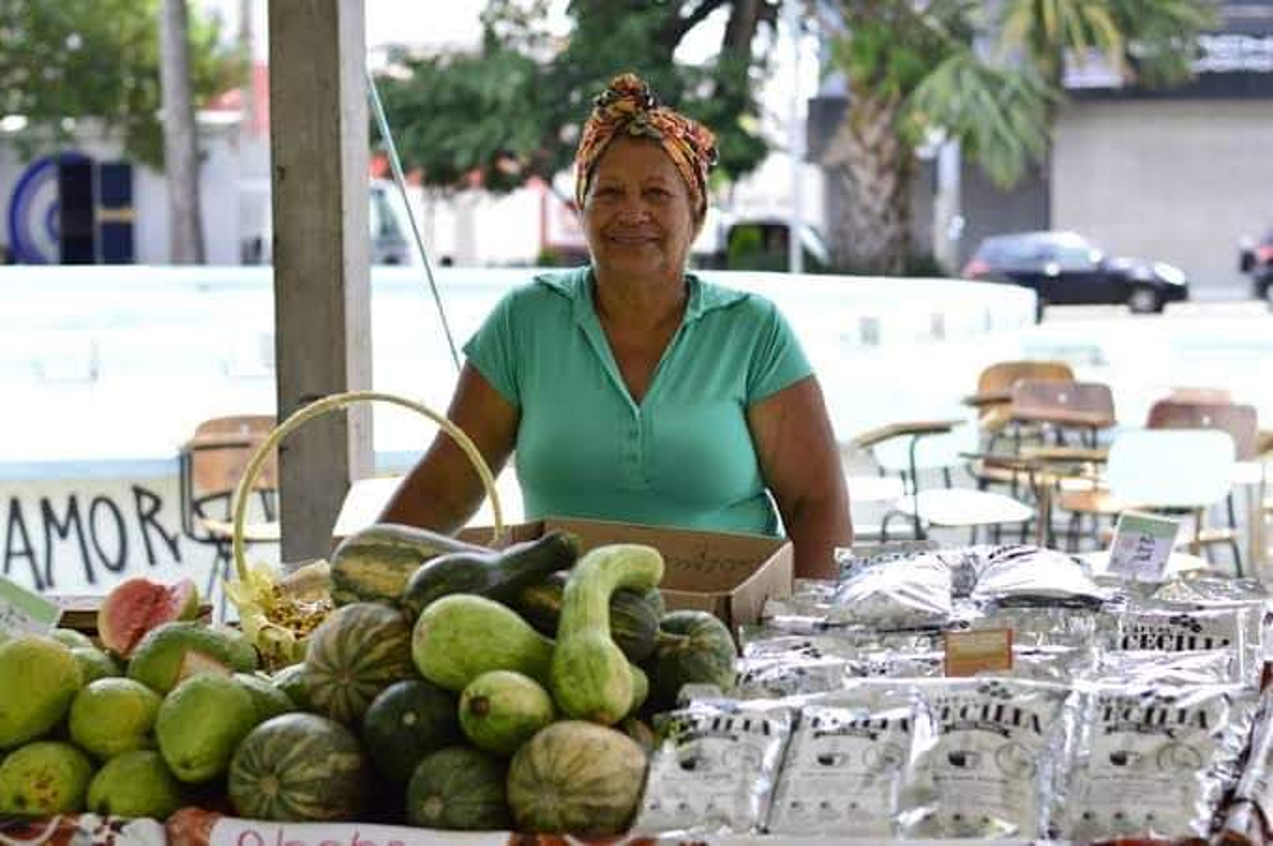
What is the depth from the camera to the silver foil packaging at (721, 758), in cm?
178.7
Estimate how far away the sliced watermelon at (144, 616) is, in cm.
230.9
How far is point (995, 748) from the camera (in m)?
1.783
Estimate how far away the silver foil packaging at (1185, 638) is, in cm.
216.6
